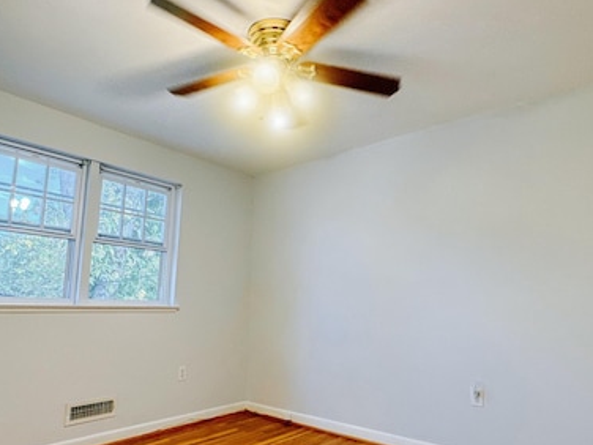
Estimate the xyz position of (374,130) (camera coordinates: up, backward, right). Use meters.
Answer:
(0.73, -3.40, 0.62)

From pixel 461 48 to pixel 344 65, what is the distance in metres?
0.63

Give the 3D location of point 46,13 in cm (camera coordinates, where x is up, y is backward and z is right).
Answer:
(101, -210, -122)

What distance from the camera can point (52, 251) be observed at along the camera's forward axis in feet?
10.1

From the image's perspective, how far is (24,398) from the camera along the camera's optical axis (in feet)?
8.86

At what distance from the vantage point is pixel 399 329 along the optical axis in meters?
3.23

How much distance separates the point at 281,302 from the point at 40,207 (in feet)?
7.22

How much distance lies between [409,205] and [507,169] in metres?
0.75

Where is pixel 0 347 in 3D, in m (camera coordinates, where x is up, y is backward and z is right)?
(-0.82, -2.65, -1.91)

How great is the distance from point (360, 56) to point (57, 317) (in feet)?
8.76

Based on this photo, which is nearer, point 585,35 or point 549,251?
point 585,35

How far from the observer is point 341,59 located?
2.42m

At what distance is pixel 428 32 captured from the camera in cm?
217

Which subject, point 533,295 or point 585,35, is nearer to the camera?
point 585,35

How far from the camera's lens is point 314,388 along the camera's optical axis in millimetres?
3663

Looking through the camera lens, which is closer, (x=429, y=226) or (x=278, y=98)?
(x=278, y=98)

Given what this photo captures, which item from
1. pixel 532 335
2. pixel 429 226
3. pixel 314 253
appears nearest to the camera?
pixel 532 335

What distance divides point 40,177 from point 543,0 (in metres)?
3.26

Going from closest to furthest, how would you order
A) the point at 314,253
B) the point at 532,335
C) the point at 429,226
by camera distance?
the point at 532,335
the point at 429,226
the point at 314,253

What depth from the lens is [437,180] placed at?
10.7ft

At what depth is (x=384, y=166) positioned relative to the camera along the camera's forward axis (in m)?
3.59

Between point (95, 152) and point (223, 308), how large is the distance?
5.97ft

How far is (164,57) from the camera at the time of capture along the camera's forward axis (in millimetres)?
2425
